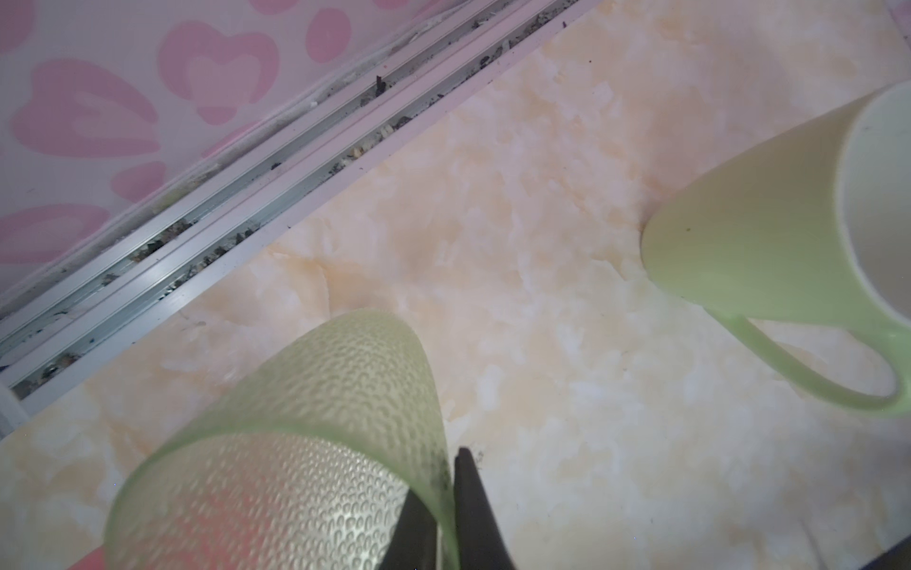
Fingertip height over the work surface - 9.5 cm
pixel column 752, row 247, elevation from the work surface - 7.5 cm
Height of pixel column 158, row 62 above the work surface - 2.5 cm
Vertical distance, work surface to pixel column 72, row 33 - 5.2 cm
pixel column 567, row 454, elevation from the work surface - 0.0 cm
